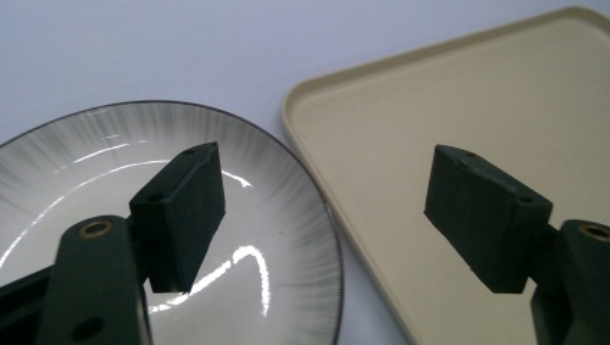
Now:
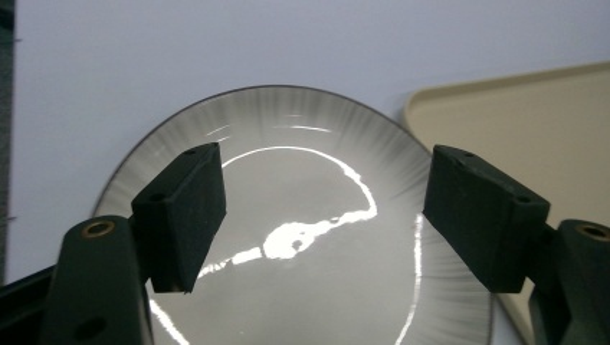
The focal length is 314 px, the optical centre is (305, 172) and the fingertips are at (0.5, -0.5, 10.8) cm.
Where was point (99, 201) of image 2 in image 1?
out of view
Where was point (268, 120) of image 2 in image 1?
[118, 138]
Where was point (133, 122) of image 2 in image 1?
out of view
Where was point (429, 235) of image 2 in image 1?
[294, 239]
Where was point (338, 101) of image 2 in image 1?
[190, 111]
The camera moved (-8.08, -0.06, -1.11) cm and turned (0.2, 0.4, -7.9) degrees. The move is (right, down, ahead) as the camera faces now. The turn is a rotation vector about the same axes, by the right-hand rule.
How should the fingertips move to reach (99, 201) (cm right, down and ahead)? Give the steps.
Match in image 1: out of view, so can't triangulate
Estimated depth: about 13.1 cm
Right of the camera = (x - centre x) * depth / focal length = (99 - 305) * 13.1 / 314 = -8.6 cm
Down from the camera = (y - centre y) * depth / focal length = (201 - 172) * 13.1 / 314 = 1.2 cm
Offset = (right, down, depth) - fingertips = (-8.6, 1.2, 13.1) - (0.5, -0.5, 10.8) = (-9.1, 1.7, 2.3) cm
If I closed now, would that point be between the fingertips? no
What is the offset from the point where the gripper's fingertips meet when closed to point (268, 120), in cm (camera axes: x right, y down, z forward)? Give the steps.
Match in image 1: (118, 138)
Lens distortion: small
With the camera's turn undone = (118, 138) rotated by (-0.2, -0.4, 7.9) degrees = (122, 113)
Disparity in x = 122 - 268 = -146 px
Pixels from centre = 122 - 305 = -183 px
Depth = (focal length * move right - pixels from centre * move ahead) / disparity = (314 * (-8.08) - (-183) * (-1.11)) / (-146) = (-2537.12 - 203.13) / (-146) = -2740.25 / (-146) = 18.8 cm
Right of the camera = (x - centre x) * depth / focal length = (268 - 305) * 18.8 / 314 = -2.2 cm
Down from the camera = (y - centre y) * depth / focal length = (120 - 172) * 18.8 / 314 = -3.1 cm
Offset = (right, down, depth) - fingertips = (-2.2, -3.1, 18.8) - (0.5, -0.5, 10.8) = (-2.7, -2.6, 8.0) cm
If I closed now, would that point be between the fingertips? no
